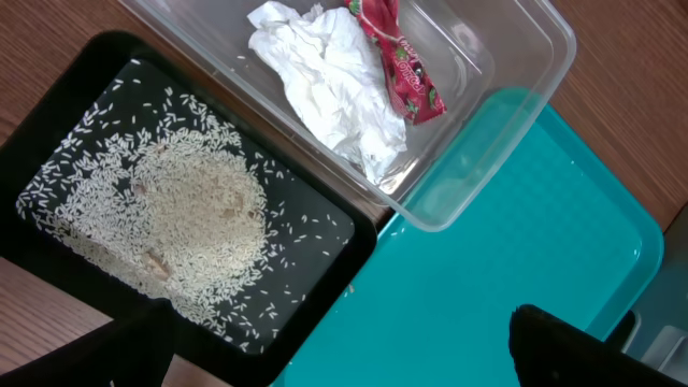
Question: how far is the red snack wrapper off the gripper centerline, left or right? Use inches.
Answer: Right 2.2 in

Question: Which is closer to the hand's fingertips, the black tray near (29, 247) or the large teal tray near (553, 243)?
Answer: The black tray

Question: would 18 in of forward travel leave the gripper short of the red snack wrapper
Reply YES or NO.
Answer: NO

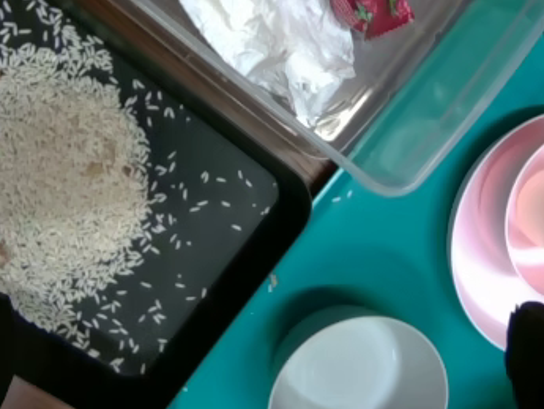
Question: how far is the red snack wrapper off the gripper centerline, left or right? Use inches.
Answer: Right 2.4 in

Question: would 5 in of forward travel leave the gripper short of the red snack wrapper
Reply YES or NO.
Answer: YES

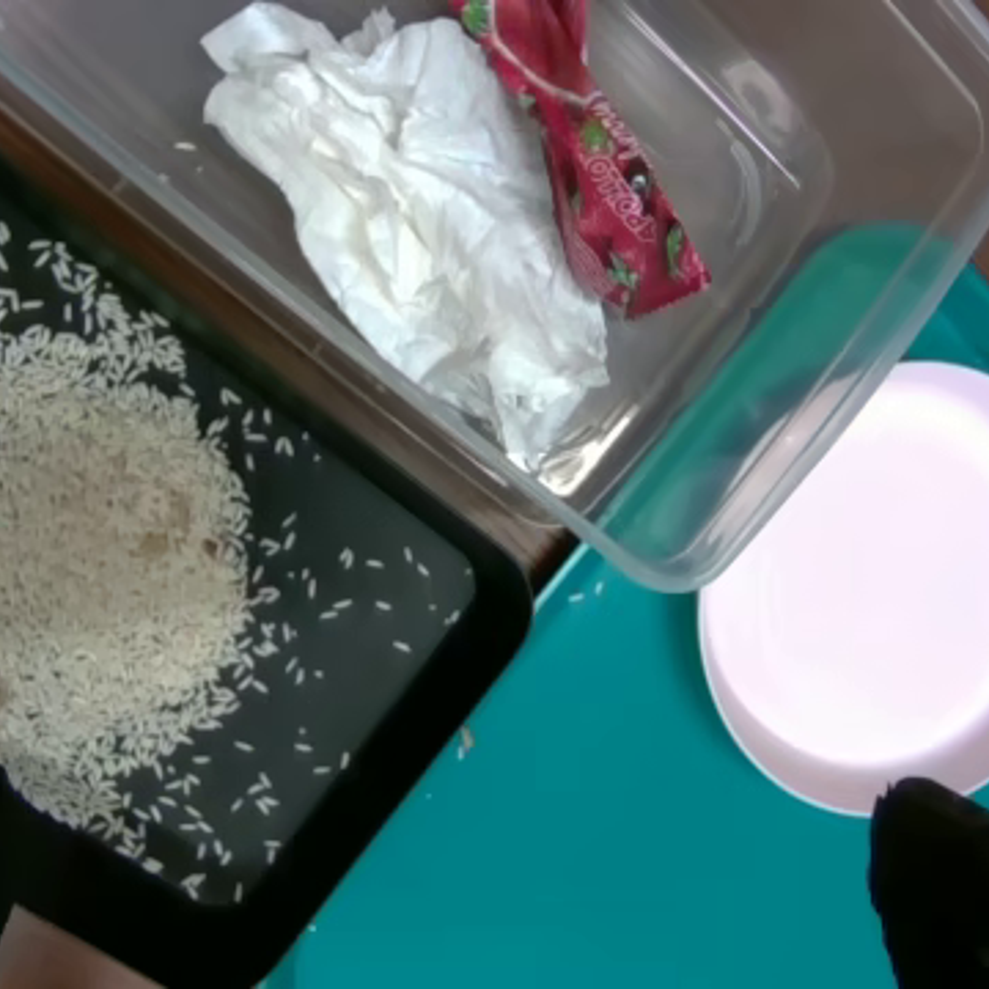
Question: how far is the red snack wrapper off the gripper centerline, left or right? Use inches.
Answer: Right 2.4 in

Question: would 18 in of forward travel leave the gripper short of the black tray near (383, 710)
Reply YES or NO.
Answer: NO

